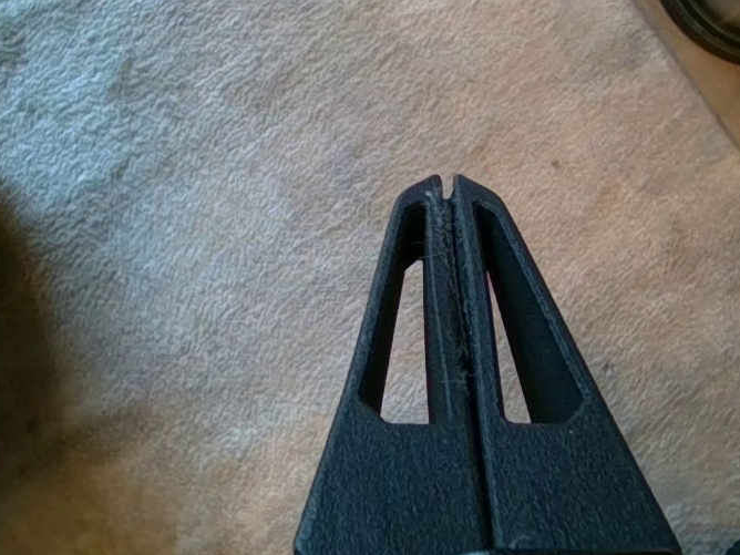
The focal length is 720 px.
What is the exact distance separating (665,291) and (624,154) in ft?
0.434

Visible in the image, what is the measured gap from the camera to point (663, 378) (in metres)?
0.663

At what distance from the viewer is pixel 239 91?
0.667 m

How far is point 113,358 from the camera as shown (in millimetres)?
666

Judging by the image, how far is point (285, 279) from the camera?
666mm

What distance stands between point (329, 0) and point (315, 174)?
16.4 cm

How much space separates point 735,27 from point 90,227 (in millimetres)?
619

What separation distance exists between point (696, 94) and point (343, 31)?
0.335 metres

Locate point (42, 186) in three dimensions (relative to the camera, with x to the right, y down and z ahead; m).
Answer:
(-0.298, -0.083, 0.668)

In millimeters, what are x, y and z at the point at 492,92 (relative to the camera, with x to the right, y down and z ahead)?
(114, -171, 667)

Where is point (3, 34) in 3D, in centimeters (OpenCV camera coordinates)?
(-33.9, -22.5, 67.0)

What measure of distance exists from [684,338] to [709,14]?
29.9cm

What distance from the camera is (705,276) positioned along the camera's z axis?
2.179 ft

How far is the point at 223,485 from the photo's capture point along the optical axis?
26.13 inches

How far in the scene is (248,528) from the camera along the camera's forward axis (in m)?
0.664

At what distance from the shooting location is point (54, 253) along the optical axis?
0.667 m

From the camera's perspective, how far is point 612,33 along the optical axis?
0.668 meters

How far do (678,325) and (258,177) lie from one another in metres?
0.408
